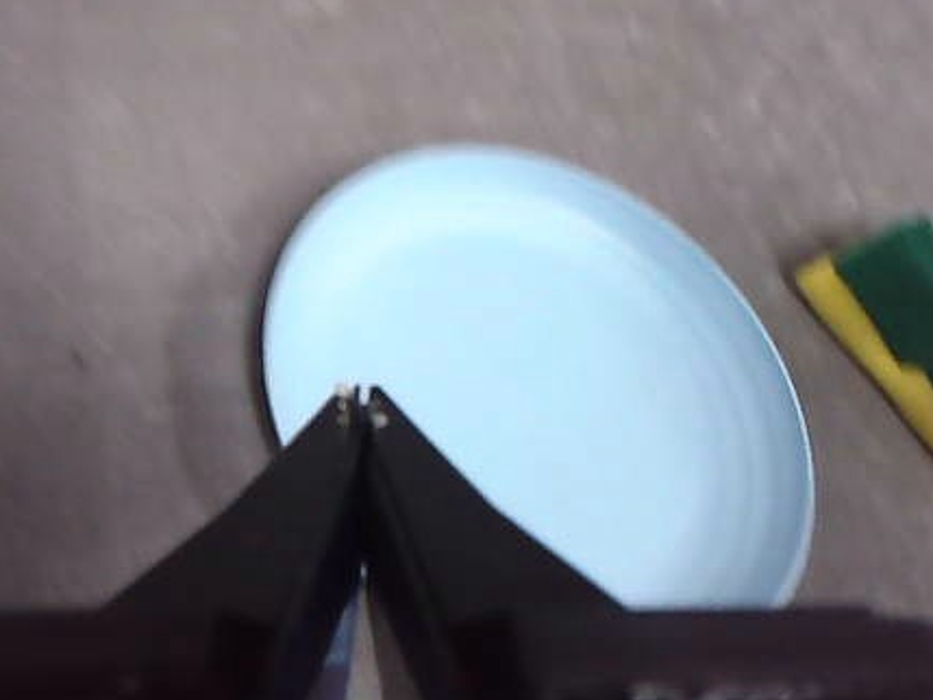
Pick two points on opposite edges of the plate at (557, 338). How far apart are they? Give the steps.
Physical span ≈ 20.6 cm
Edges: (290, 237), (812, 485)
Span in pixels = √((812 − 290)² + (485 − 237)²) = 578 px
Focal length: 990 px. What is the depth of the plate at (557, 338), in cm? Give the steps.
Distance from the camera = focal length × physical span / span in pixels = 990 × 20.6 / 578 = 35.3 cm
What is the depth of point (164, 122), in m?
0.387
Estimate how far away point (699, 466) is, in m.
0.357
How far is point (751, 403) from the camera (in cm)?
37.0
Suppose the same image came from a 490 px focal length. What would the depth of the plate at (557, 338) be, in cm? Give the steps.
Distance from the camera = focal length × physical span / span in pixels = 490 × 20.6 / 578 = 17.5 cm
